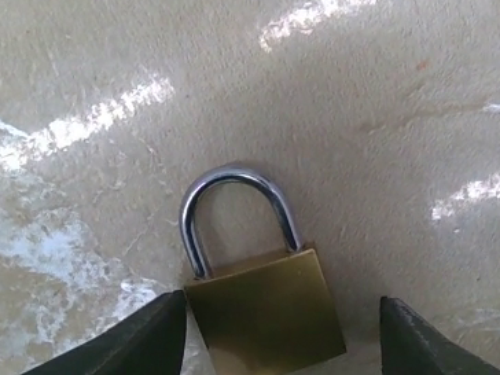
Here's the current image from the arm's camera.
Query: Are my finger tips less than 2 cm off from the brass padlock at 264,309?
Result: Yes
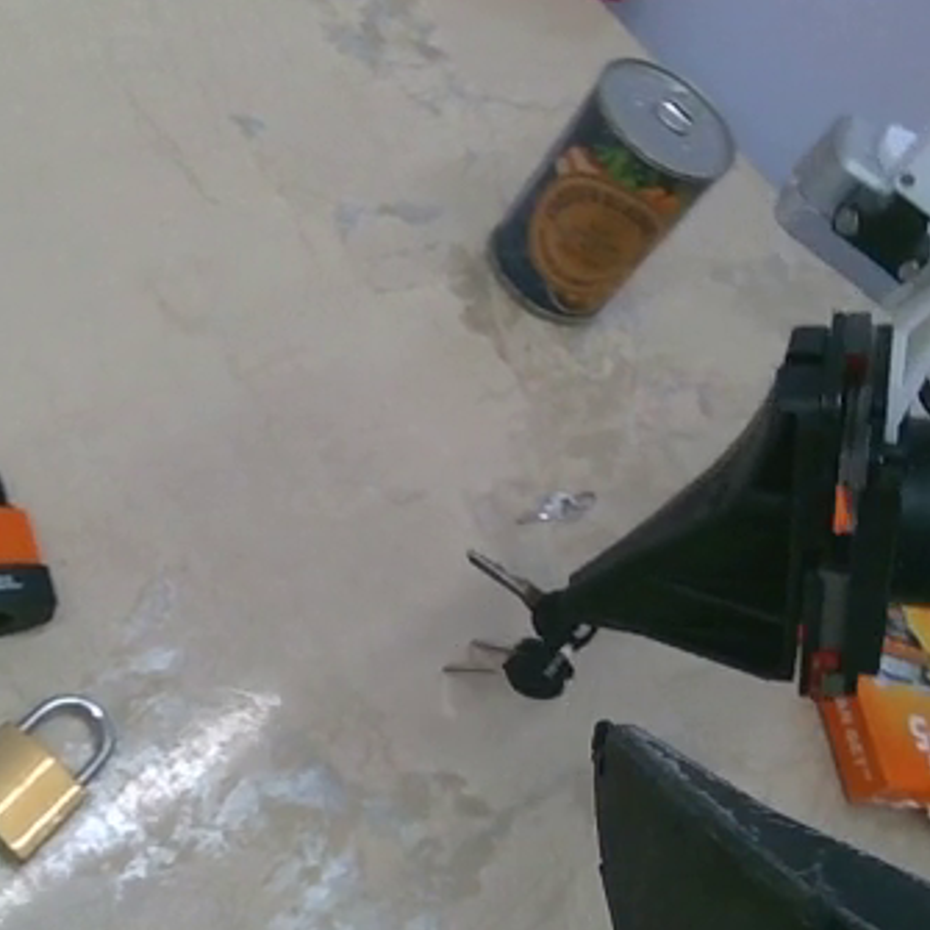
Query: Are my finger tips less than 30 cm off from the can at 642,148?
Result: No
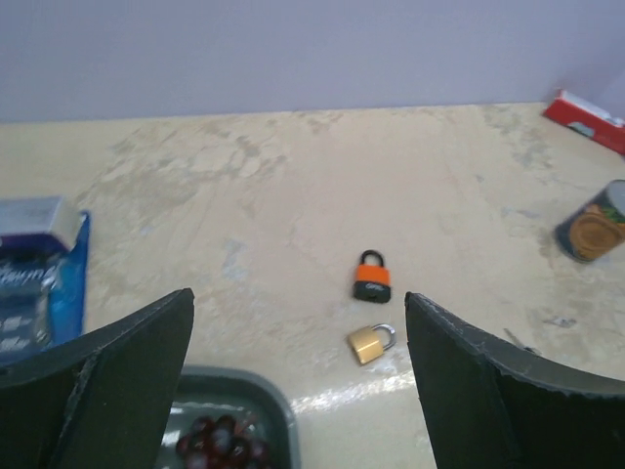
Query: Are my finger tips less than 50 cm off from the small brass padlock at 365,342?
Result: Yes
